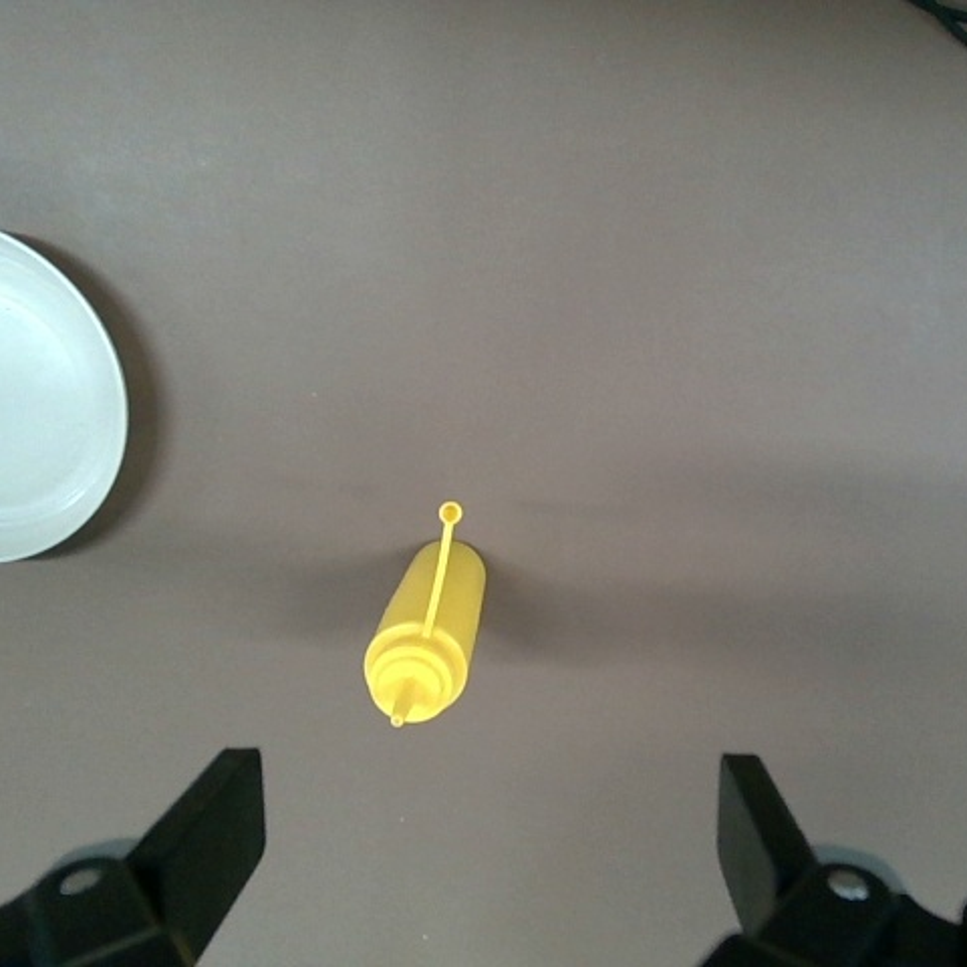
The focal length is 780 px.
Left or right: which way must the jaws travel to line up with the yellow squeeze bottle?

Left

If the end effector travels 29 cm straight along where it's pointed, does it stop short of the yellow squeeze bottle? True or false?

False

